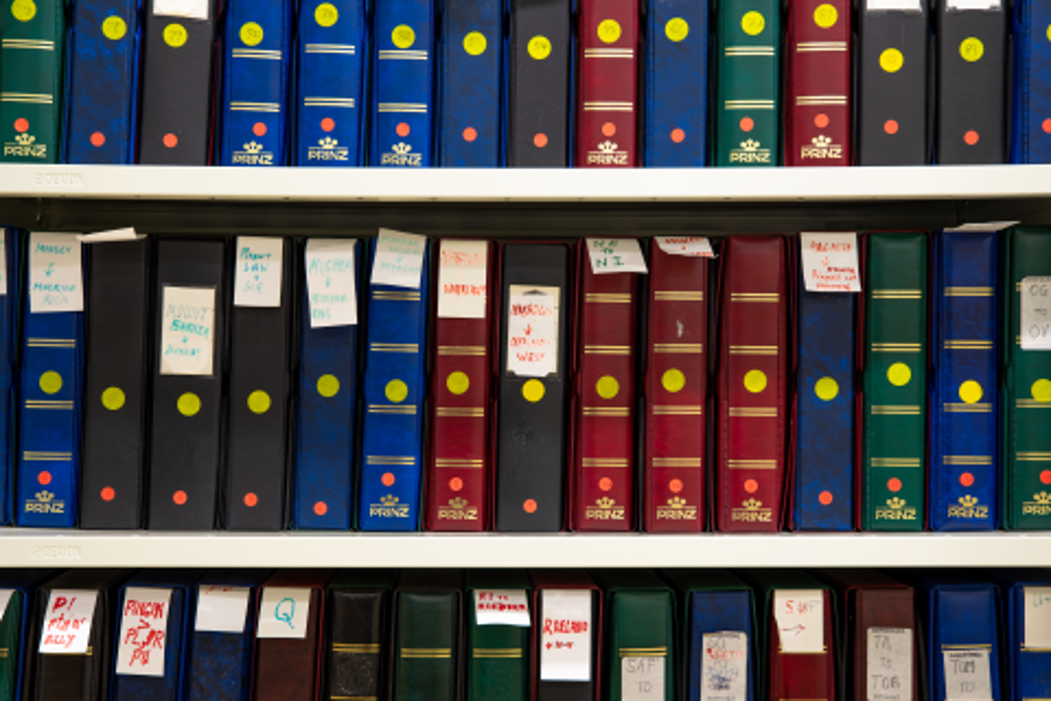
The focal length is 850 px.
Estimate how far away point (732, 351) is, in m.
0.803
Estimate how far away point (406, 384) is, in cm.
80.0
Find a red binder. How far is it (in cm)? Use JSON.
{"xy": [752, 382], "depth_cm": 80.1}
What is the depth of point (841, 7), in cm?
79.7
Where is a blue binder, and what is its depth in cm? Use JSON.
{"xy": [964, 382], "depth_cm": 79.7}
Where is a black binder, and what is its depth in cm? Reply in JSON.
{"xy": [114, 384], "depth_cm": 79.1}
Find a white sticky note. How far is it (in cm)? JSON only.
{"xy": [566, 636], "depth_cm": 79.9}
